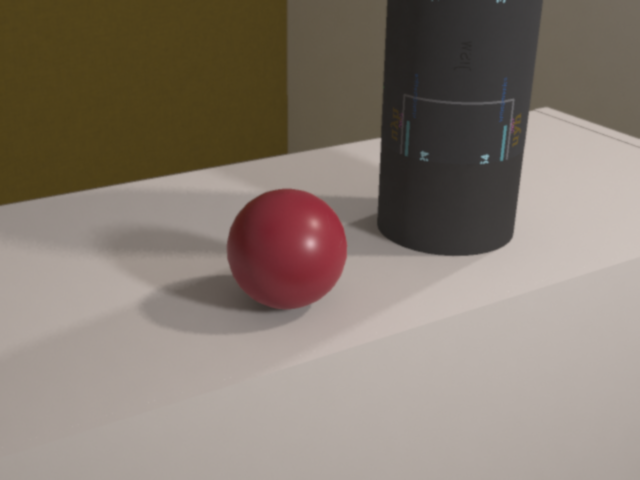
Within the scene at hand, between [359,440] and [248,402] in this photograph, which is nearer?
[248,402]

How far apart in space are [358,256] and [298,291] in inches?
2.52

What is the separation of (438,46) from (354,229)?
9.2cm

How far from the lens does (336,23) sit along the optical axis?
12.184 ft

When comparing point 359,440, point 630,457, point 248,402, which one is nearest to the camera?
point 248,402

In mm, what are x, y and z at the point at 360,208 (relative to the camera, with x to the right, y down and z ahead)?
(19, -15, 380)

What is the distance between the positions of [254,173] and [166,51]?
3010 millimetres

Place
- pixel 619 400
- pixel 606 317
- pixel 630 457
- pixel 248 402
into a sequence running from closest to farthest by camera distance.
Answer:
1. pixel 248 402
2. pixel 606 317
3. pixel 619 400
4. pixel 630 457

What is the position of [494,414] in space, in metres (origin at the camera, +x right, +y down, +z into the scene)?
(0.070, 0.070, 0.328)

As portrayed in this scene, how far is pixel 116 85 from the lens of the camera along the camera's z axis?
3118mm

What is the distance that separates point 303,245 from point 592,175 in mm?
214

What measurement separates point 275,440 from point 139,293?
0.254ft

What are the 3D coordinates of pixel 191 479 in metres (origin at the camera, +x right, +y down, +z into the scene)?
(-0.041, 0.076, 0.259)

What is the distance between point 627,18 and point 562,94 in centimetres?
37.2

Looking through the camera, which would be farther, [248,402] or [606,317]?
[606,317]

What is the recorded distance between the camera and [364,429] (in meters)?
0.292

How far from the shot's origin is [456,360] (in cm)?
30.3

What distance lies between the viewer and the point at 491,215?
1.090 ft

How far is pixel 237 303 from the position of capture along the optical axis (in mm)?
299

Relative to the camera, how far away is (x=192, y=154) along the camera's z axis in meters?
3.568

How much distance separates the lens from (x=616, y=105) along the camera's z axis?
10.197ft

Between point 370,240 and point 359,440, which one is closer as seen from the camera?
point 359,440

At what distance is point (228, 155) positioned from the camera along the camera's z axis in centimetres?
376.9
